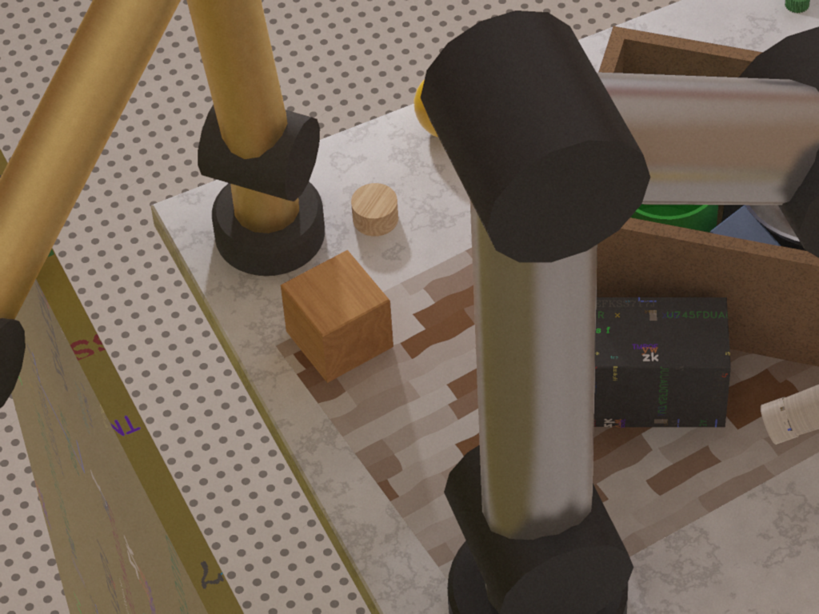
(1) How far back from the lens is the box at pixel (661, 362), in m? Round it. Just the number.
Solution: 2.0
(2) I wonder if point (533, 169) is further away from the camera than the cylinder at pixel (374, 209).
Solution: no
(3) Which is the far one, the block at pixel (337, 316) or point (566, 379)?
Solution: block at pixel (337, 316)
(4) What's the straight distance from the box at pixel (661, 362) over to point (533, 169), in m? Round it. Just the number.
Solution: 0.5
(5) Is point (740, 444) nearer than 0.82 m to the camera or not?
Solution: no
